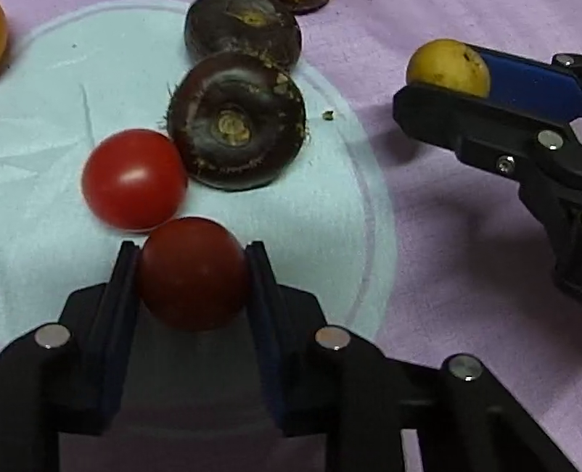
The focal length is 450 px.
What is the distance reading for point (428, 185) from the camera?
6.53 inches

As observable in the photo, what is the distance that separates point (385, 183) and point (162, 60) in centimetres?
9.6

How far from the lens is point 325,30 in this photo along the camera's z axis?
176mm

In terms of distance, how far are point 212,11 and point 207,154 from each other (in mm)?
56

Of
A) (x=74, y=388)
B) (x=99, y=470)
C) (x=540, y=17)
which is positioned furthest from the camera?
(x=540, y=17)

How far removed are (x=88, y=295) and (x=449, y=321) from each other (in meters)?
0.118

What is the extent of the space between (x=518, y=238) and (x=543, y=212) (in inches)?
3.21

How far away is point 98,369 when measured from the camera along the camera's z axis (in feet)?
0.242

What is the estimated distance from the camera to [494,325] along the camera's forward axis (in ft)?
0.507

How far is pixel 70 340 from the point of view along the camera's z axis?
0.075 metres

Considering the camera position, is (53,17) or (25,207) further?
(53,17)

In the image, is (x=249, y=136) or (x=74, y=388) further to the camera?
(x=249, y=136)

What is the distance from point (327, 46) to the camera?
0.176 m

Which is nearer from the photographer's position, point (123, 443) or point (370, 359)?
point (370, 359)

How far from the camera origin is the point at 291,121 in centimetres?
13.1

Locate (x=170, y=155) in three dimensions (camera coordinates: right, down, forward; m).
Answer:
(-0.034, -0.023, 0.121)

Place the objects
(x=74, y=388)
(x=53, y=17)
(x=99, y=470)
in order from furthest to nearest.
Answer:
(x=53, y=17) → (x=99, y=470) → (x=74, y=388)

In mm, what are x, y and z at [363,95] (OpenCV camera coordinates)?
(30, -55, 172)

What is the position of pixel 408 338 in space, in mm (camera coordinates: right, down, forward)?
(40, 36, 145)

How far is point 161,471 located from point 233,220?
0.269 feet

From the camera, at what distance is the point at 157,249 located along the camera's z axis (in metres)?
0.110

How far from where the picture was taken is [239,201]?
0.145 meters

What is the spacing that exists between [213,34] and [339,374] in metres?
0.117
